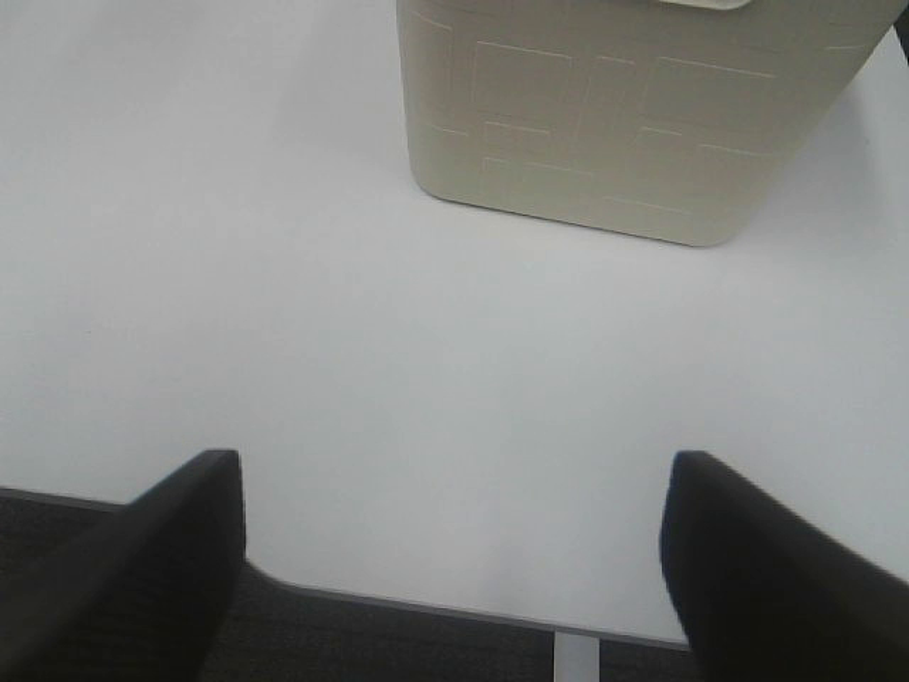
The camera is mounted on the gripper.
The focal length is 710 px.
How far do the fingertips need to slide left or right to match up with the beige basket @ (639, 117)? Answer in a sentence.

The lateral shift required before the jaws line up with the beige basket is 106 mm to the right.

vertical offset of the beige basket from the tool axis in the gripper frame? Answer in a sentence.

For the arm to point straight at the beige basket, its up/down shift in the gripper's own frame is 35 mm up.

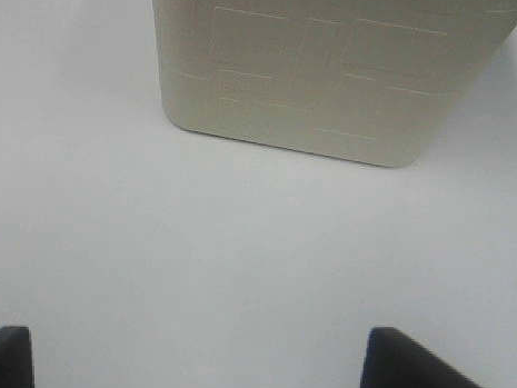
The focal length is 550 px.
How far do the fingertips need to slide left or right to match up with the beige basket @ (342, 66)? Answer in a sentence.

The lateral shift required before the jaws line up with the beige basket is 106 mm to the right.

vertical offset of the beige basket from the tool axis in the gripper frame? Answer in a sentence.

For the arm to point straight at the beige basket, its up/down shift in the gripper's own frame is 35 mm up.

